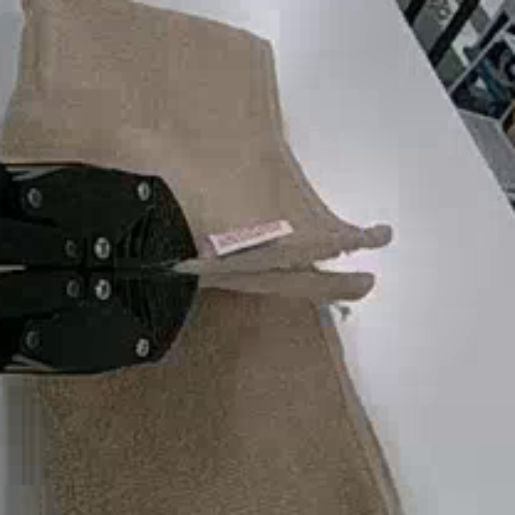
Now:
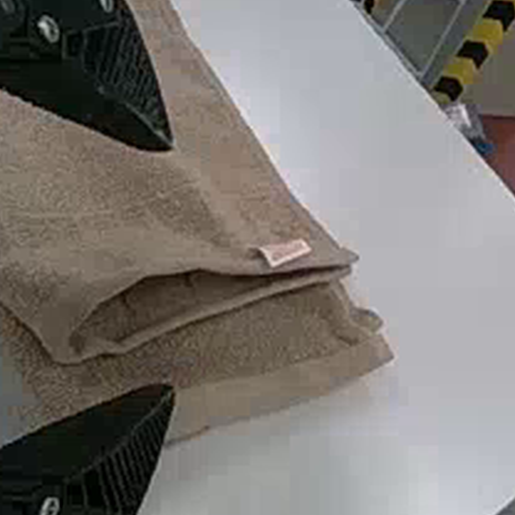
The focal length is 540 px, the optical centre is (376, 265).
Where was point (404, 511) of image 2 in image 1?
out of view
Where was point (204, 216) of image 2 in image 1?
out of view
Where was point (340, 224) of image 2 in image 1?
out of view
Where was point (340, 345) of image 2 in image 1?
out of view
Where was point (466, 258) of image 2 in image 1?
out of view
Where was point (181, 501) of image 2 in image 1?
out of view
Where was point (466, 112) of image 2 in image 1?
out of view
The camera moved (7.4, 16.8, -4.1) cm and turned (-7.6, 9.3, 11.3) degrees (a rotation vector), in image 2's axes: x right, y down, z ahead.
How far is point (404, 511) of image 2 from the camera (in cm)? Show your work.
Same point in image 1: out of view, so can't triangulate
Depth ≈ 25.4 cm
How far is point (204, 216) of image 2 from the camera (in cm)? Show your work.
Same point in image 1: out of view, so can't triangulate
Depth ≈ 27.5 cm
